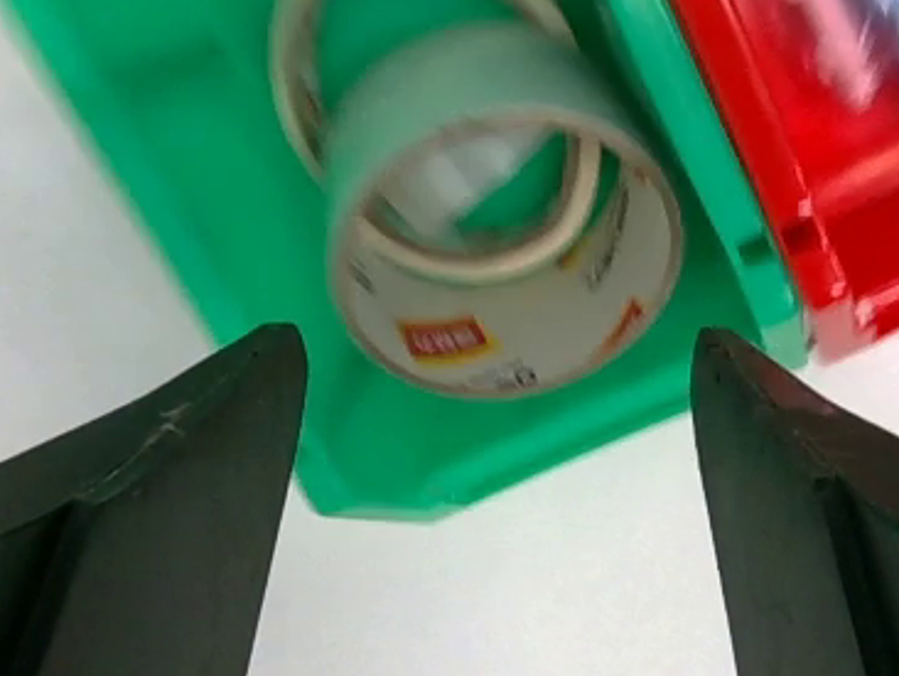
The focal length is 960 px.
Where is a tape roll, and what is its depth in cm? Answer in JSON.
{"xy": [531, 335], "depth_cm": 24.6}
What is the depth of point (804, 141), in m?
0.258
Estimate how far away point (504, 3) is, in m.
0.245
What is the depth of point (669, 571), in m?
0.310
